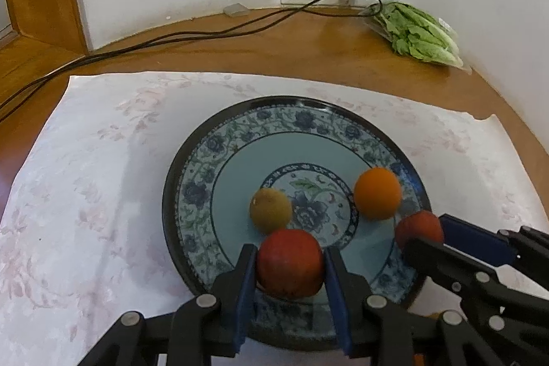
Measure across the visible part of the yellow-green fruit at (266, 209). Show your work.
Actual size ≈ 2.3 cm
Edges: (249, 216), (290, 202)
Size in pixels = √((290 − 249)² + (216 − 202)²) = 43 px
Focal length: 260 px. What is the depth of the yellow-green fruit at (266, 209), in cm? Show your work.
Distance from the camera = focal length × actual size ÷ size in pixels = 260 × 2.3 ÷ 43 = 13.9 cm
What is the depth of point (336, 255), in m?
0.108
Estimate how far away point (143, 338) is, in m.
0.061
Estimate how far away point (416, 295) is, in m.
0.128
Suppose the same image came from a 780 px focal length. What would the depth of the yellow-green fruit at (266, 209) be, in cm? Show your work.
Distance from the camera = focal length × actual size ÷ size in pixels = 780 × 2.3 ÷ 43 = 41.7 cm
